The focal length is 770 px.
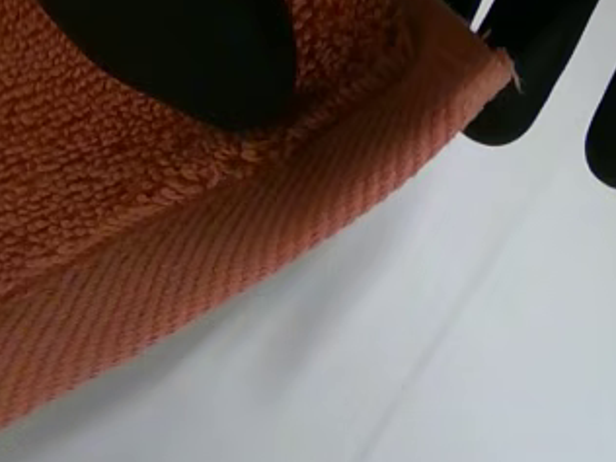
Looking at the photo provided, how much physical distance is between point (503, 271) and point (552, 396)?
2.10 inches

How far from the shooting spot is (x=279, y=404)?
21.9 cm

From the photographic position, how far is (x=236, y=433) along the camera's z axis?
0.679 feet

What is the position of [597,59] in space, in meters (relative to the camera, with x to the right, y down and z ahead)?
(0.183, -0.108, 0.463)

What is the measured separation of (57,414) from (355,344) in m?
0.10

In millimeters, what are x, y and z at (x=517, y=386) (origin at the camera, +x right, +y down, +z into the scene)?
(81, 60, 293)

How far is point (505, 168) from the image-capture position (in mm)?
337

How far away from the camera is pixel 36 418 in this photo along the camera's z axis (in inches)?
6.89

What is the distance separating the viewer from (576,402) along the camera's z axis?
0.32 m

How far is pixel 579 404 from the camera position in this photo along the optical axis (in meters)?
0.32

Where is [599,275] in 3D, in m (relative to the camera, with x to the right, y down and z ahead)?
(0.142, 0.022, 0.365)

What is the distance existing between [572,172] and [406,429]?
0.19m

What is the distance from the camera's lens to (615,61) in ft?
1.58

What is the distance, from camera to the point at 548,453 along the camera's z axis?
29.2 centimetres

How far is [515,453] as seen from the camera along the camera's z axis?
0.918 feet

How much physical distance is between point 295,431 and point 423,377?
5.9 centimetres

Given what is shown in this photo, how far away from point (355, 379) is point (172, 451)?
0.07 meters

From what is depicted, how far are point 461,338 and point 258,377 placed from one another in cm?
9.4
